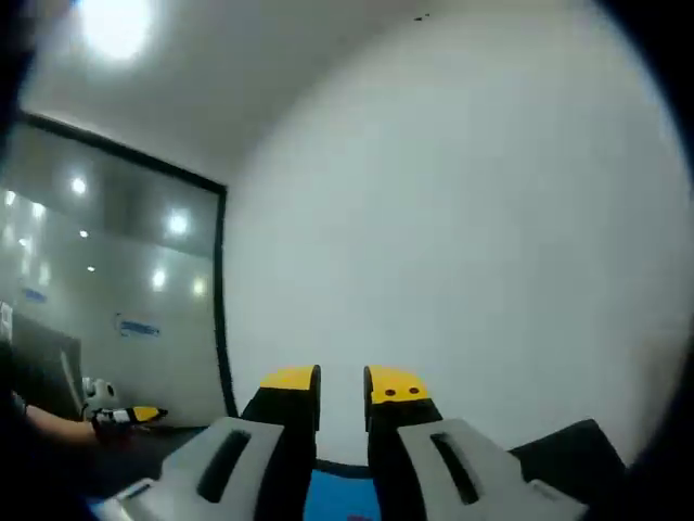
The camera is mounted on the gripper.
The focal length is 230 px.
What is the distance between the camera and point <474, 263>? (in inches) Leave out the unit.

16.6

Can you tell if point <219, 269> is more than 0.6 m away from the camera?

yes

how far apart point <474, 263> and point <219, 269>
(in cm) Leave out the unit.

123.4

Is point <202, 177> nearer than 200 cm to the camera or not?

yes

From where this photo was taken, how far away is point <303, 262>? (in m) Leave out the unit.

0.757

